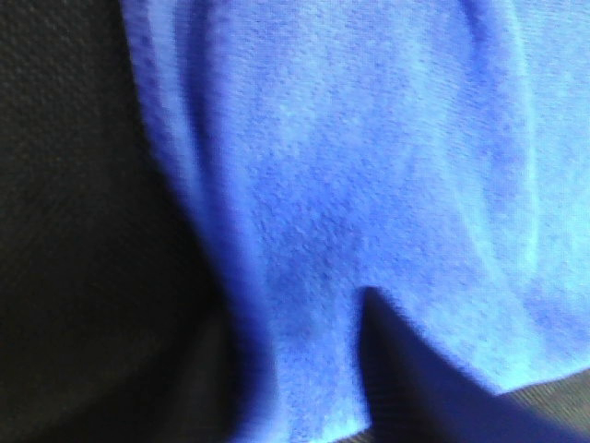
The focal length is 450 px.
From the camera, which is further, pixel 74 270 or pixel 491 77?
pixel 491 77

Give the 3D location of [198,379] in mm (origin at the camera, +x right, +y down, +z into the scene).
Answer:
(-17, 33, 84)

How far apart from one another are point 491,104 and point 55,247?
0.124 metres

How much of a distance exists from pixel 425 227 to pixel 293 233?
44mm

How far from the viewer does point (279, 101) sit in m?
0.106

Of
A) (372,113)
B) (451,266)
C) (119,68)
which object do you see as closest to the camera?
(119,68)

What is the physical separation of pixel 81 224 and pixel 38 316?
0.071 ft

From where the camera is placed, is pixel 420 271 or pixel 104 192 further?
pixel 420 271

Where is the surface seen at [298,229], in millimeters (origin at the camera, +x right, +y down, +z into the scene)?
(1, 7, 112)

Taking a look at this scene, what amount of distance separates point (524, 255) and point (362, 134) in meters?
0.081

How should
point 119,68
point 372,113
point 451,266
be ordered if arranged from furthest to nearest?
point 451,266
point 372,113
point 119,68

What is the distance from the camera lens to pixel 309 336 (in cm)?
11.6

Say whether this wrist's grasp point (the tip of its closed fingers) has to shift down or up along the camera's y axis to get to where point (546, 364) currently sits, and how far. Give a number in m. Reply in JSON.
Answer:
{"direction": "down", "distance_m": 0.031}

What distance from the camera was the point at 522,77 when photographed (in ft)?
0.462

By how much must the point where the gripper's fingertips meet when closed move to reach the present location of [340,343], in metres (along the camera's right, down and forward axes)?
(0.013, 0.006, 0.000)

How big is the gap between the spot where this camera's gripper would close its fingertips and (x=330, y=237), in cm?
2.5

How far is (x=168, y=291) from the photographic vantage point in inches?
4.22

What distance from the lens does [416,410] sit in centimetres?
7.4

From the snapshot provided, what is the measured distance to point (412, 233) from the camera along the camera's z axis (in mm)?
131

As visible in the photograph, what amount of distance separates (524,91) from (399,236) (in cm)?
6.2

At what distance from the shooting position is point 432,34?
0.126 meters

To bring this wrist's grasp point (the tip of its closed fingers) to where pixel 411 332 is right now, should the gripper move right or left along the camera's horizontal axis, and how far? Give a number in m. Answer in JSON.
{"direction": "right", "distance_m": 0.024}

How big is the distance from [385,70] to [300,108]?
27 millimetres

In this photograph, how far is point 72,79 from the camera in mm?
94

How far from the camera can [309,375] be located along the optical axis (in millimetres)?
117

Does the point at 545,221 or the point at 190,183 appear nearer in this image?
the point at 190,183

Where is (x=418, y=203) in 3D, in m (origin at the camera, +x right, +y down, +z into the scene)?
(0.035, 0.001, 0.130)
